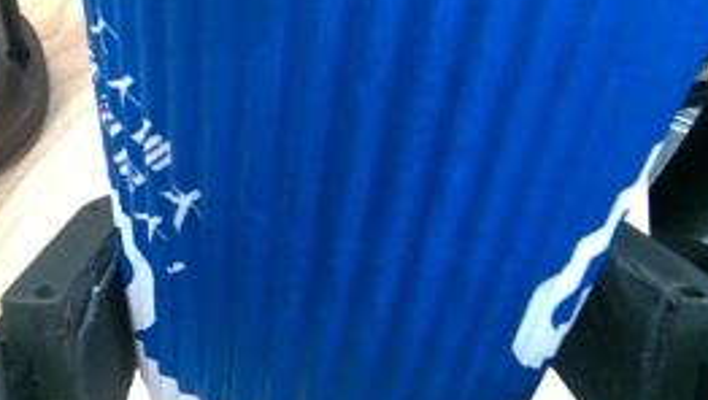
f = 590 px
Compare the spot at pixel [376, 174] with the spot at pixel [49, 85]: which one is closer to the camera?

spot at pixel [376, 174]

Compare the spot at pixel [104, 66] with the spot at pixel [641, 358]: which one is closer to the camera?

spot at pixel [104, 66]

Compare the spot at pixel [163, 352] with the spot at pixel [160, 17]: which one is closer to the camera?

spot at pixel [160, 17]

From the camera, how far is the spot at pixel [320, 177] (cm)? Roughly is fine.

5

Any idea how far the spot at pixel [163, 352] is from the spot at pixel [49, 85] (cm)? Roughly is fine.

18

